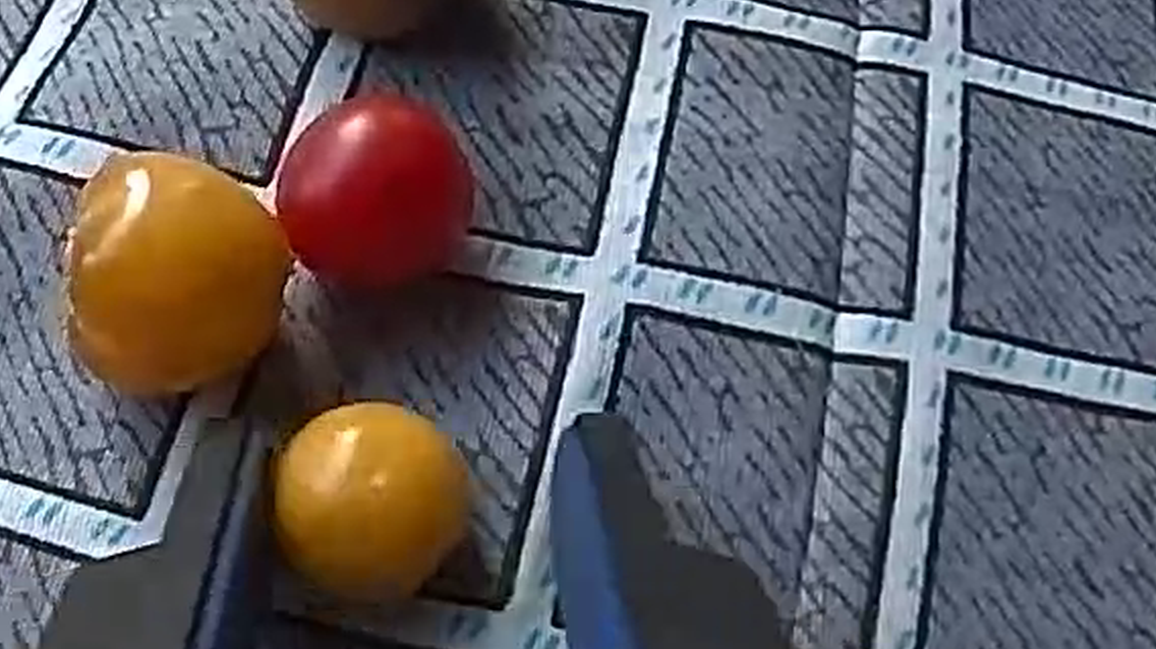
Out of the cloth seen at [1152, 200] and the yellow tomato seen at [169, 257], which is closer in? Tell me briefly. The yellow tomato is the nearer one.
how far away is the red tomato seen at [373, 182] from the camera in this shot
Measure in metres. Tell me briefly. Approximately 0.13 meters.
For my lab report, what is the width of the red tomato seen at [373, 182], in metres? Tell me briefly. It's about 0.02 meters across.
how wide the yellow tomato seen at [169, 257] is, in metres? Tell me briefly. That'd be about 0.02 meters.
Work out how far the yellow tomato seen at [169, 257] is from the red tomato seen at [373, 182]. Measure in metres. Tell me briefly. Approximately 0.02 meters.
